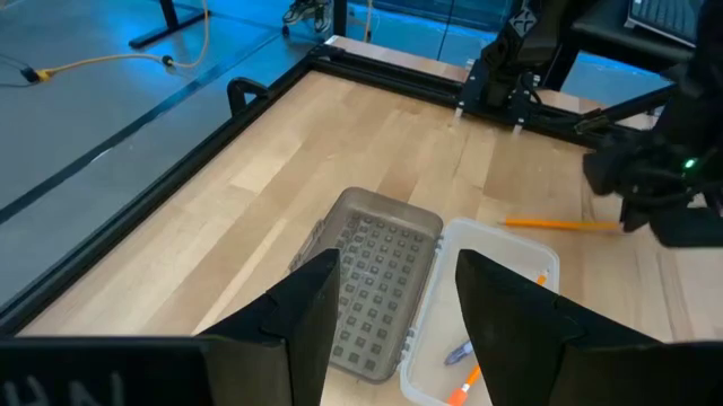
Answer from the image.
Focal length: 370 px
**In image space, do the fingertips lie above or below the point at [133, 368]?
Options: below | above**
above

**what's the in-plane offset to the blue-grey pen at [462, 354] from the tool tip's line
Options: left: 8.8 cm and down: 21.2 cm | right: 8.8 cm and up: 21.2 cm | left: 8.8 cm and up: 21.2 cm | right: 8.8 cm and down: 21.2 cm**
right: 8.8 cm and down: 21.2 cm

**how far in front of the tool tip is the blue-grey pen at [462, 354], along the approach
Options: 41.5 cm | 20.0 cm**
20.0 cm

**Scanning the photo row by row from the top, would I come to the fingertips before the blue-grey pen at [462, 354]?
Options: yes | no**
yes

